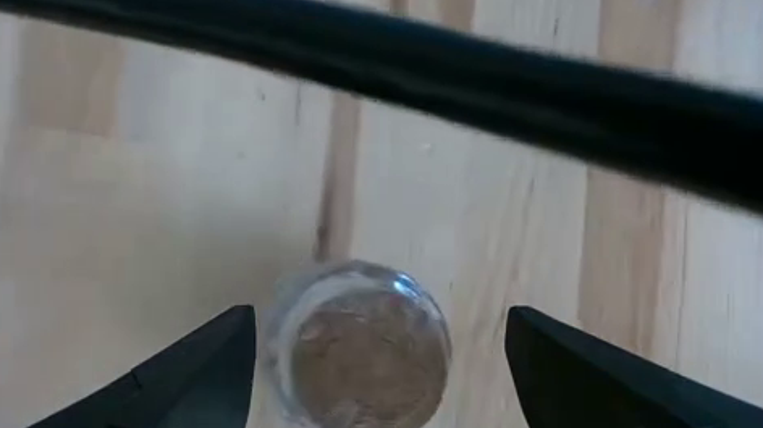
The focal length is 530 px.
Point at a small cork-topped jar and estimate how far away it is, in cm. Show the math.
Pixel: (359, 341)
Opposite edges: (275, 383), (445, 326)
Apparent span = √((445 − 275)² + (383 − 326)²) = 179 px
True span ≈ 3.5 cm
Depth = focal length × true span ÷ apparent span = 530 × 3.5 ÷ 179 = 10.4 cm
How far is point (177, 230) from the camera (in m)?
0.153
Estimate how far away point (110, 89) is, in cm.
15.1
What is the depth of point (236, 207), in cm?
15.5
